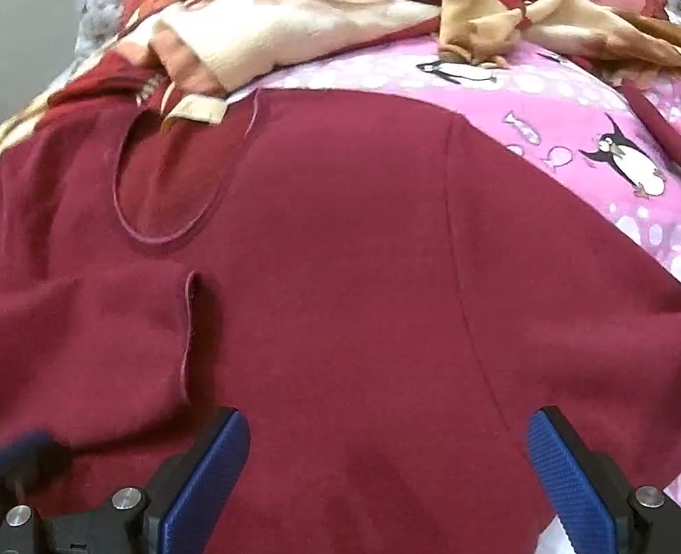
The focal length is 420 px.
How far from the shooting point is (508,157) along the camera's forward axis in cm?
18.7

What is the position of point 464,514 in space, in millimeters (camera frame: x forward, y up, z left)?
(118, -79, -39)

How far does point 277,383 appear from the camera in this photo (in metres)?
0.156

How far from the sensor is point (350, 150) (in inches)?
7.62

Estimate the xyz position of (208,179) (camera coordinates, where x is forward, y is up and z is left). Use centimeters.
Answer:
(20.8, 5.1, 6.9)

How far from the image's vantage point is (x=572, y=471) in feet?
0.249

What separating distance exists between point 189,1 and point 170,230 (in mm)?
353

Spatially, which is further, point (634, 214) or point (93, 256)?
point (93, 256)

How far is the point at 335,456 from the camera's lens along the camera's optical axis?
0.140 m

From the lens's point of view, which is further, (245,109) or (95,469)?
(245,109)

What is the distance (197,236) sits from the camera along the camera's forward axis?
0.198m

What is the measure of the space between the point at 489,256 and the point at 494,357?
0.042 metres

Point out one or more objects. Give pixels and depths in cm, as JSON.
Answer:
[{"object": "dark red sweater", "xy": [356, 285], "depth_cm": 16.7}, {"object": "neckline", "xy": [171, 181], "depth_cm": 21.5}]

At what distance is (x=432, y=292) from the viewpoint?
16.0 centimetres

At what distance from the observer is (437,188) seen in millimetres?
177

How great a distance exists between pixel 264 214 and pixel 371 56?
163mm

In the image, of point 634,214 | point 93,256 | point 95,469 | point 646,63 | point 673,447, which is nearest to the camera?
point 673,447

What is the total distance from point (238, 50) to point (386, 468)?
0.263 m
